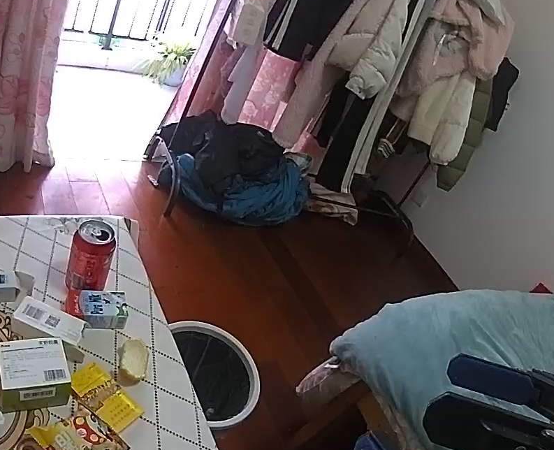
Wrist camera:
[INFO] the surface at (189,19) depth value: 3.03 meters
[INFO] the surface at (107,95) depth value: 2.34 meters
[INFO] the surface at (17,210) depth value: 1.28 meters
